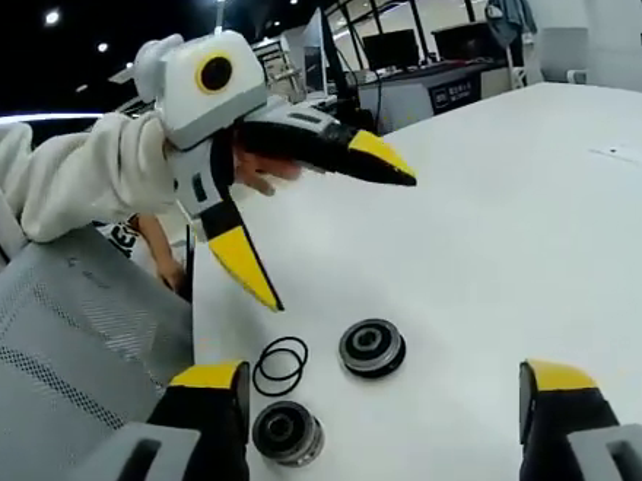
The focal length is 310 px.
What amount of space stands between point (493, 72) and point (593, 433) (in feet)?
8.00

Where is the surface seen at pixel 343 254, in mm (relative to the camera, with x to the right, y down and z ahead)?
(24, 15, 329)

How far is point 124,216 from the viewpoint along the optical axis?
26.6 centimetres

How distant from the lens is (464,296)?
0.22 meters

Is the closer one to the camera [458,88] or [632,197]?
[632,197]

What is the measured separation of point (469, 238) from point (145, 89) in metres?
0.30

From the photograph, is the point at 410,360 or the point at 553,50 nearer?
the point at 410,360

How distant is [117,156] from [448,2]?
3.85 metres

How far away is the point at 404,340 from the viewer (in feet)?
0.68

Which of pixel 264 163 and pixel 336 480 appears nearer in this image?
pixel 336 480

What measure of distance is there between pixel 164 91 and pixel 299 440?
0.737ft

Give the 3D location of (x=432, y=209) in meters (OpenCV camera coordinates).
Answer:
(0.129, -0.036, 0.341)

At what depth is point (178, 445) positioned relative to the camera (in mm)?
84

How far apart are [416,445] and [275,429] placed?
82mm

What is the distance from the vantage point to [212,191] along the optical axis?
0.586ft

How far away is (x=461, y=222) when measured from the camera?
0.30 metres

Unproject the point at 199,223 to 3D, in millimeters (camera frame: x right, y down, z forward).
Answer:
(-72, -9, 171)

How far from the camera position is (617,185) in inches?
9.01

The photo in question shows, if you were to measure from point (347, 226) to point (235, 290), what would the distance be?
0.15 metres

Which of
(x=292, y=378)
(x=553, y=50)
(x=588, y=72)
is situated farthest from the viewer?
(x=553, y=50)

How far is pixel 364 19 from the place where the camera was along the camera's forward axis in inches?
149.88

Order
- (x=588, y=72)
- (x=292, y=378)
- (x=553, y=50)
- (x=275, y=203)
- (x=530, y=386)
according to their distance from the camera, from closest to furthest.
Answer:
(x=530, y=386)
(x=292, y=378)
(x=275, y=203)
(x=588, y=72)
(x=553, y=50)

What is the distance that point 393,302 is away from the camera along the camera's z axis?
0.24 meters
